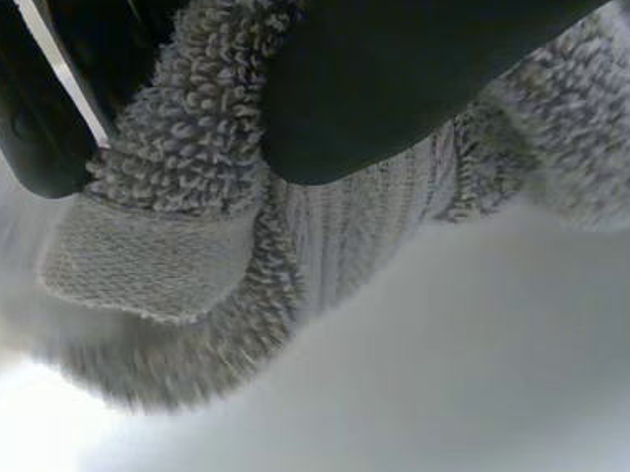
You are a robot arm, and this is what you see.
Input: What's the range from the camera to the spot at pixel (107, 426)? Use a full sentence.
Output: The distance between the camera and the spot at pixel (107, 426) comes out to 48.7 centimeters.
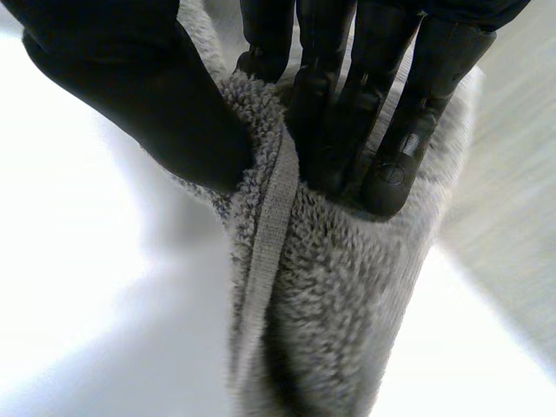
Input: What's the range from the camera to the spot at pixel (535, 183)? Use a full sentence.
Output: The distance between the camera and the spot at pixel (535, 183) comes out to 53.3 centimeters.
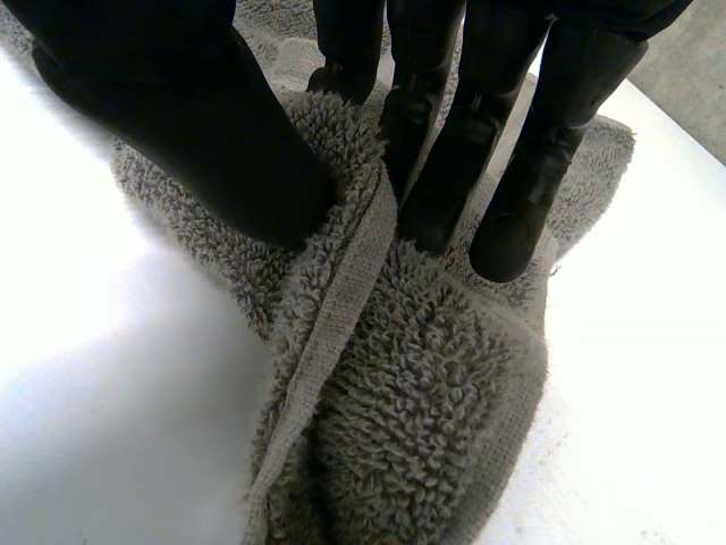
Input: What's the range from the camera to the spot at pixel (693, 23)? Use a full sentence.
Output: The distance between the camera and the spot at pixel (693, 23) comes out to 53.7 centimeters.
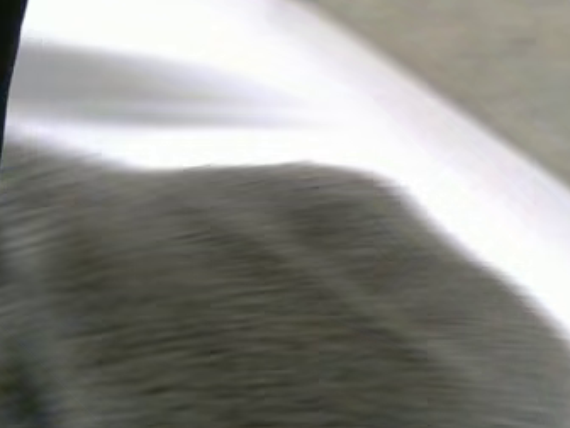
Input: What's the range from the camera to the spot at pixel (567, 129)? Use a full sentence.
Output: The distance between the camera and the spot at pixel (567, 129) comes out to 66.7 centimeters.
